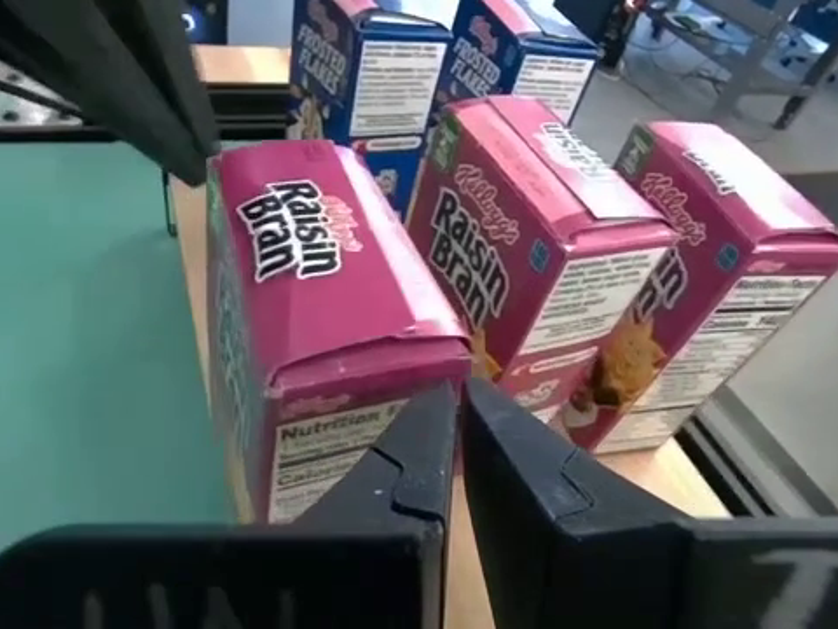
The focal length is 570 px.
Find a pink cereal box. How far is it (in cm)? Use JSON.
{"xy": [542, 238], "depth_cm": 14.9}
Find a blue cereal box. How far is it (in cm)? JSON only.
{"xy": [370, 44], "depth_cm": 21.7}
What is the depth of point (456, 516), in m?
0.214
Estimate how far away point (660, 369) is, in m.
0.199
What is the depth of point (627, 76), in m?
3.049
